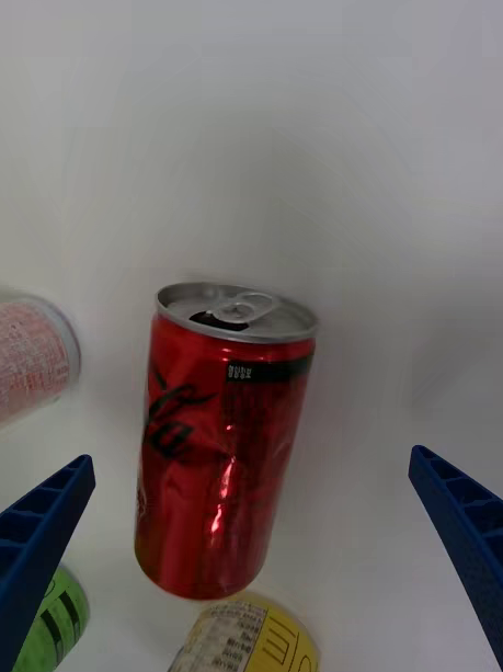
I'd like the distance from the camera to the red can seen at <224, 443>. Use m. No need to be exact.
I'd say 0.13 metres.
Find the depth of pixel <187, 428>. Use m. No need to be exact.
Close to 0.13 metres.
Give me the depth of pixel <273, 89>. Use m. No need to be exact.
That's 0.14 metres.
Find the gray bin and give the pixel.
I'd need a view that shows the gray bin, and this one doesn't.
